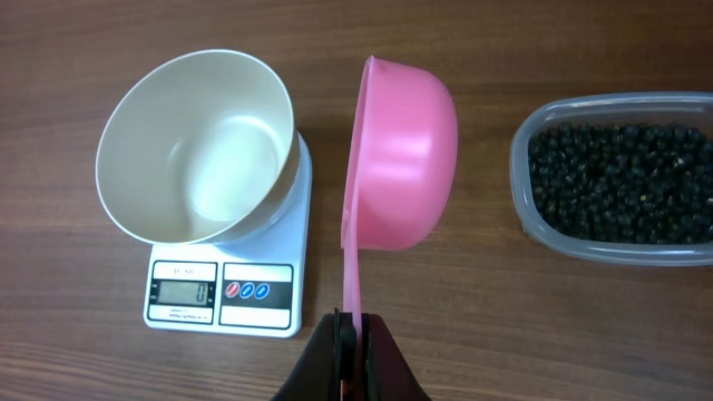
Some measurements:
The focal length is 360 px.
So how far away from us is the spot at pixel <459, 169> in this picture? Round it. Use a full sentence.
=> The picture puts the spot at pixel <459, 169> at a depth of 34 cm.
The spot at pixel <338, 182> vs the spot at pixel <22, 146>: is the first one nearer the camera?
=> Yes.
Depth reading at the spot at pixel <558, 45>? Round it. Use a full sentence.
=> In camera coordinates, the spot at pixel <558, 45> has a depth of 36 cm.
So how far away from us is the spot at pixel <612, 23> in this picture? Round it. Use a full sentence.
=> The spot at pixel <612, 23> lies at roughly 36 cm from the camera.
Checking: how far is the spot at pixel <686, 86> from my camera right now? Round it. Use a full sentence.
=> The picture puts the spot at pixel <686, 86> at a depth of 33 cm.
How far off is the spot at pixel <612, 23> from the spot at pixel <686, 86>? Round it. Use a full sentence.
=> A straight line from the spot at pixel <686, 86> to the spot at pixel <612, 23> would be 9 cm long.
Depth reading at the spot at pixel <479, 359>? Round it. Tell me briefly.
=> The spot at pixel <479, 359> sits 29 cm from the camera.
